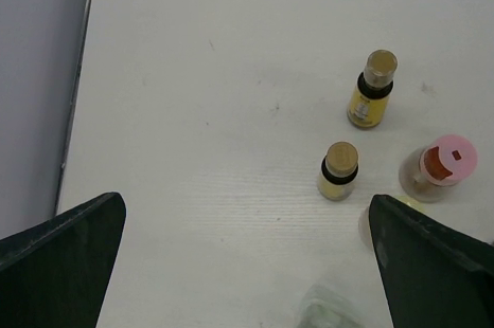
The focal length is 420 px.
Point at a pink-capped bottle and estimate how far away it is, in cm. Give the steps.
Pixel: (439, 165)
Endpoints: (422, 148), (453, 185)
Size in pixels = √((453 − 422)² + (185 − 148)²) = 48 px
Actual size ≈ 4.7 cm
Distance from the camera = focal length × actual size ÷ size in pixels = 420 × 4.7 ÷ 48 = 41.1 cm
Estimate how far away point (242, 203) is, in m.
0.52
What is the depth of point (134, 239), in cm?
52.6
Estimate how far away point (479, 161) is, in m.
0.50
